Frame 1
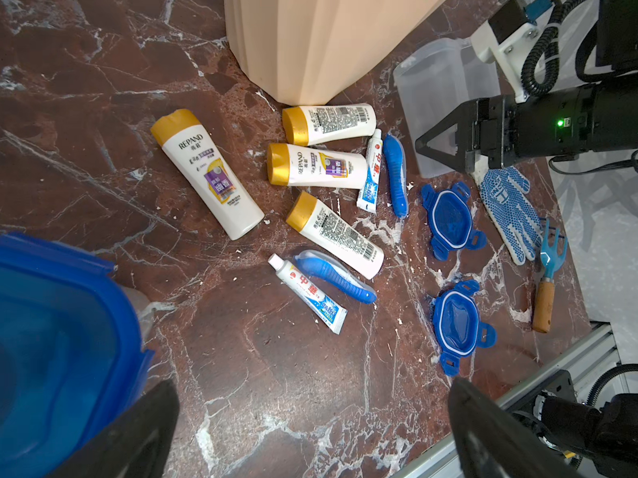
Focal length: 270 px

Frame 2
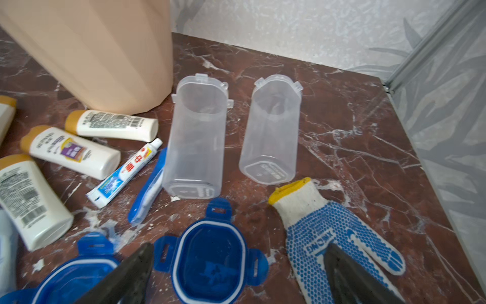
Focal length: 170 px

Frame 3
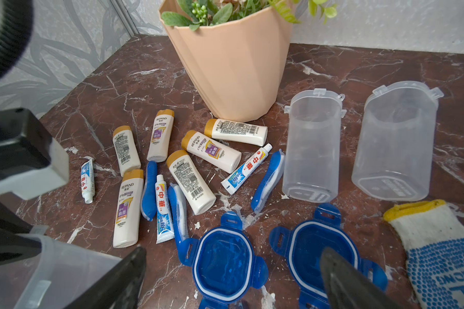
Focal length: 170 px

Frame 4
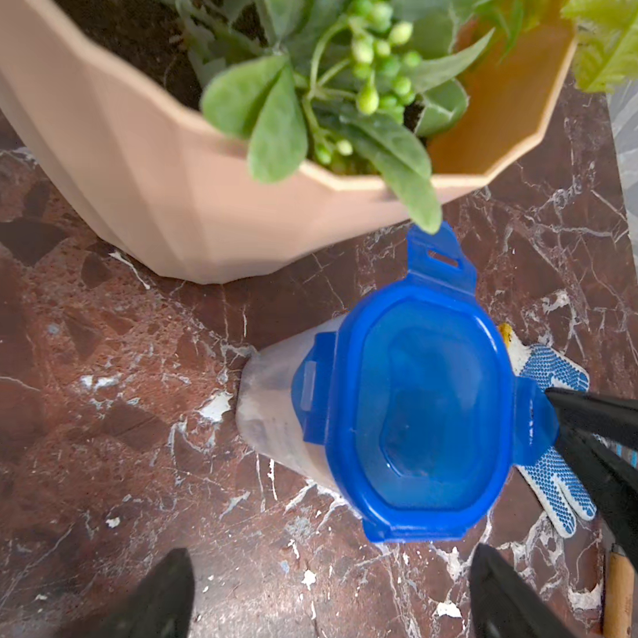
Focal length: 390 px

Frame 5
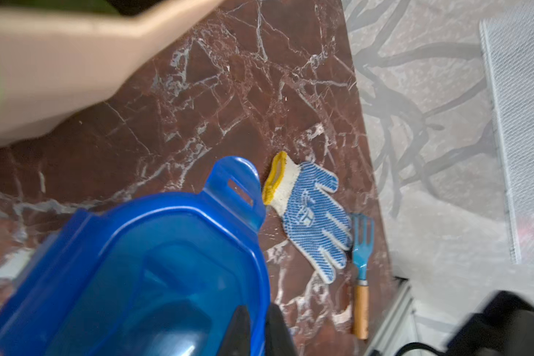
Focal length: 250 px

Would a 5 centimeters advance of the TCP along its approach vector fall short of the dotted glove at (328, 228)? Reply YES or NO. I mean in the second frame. YES
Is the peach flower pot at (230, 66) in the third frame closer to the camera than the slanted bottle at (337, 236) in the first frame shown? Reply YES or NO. YES
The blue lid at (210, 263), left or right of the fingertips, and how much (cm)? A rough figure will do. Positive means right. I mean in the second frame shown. -3
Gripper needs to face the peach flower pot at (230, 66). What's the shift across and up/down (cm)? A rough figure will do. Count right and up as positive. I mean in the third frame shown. [0, 8]
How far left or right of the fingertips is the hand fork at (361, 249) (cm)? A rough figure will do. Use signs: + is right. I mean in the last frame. 19
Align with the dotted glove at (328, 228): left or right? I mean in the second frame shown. right
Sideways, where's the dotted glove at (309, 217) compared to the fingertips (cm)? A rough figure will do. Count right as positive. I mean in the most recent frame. 8
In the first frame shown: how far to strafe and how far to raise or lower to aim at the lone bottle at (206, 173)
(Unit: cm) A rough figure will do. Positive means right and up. [-9, 3]
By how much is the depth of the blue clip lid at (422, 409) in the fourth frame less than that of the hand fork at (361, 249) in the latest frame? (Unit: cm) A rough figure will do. 29
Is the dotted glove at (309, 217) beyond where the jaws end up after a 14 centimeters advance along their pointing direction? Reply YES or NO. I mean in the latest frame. YES
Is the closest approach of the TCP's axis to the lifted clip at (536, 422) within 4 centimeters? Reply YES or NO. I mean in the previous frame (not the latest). NO
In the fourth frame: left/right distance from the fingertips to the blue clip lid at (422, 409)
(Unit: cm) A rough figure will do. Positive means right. 3
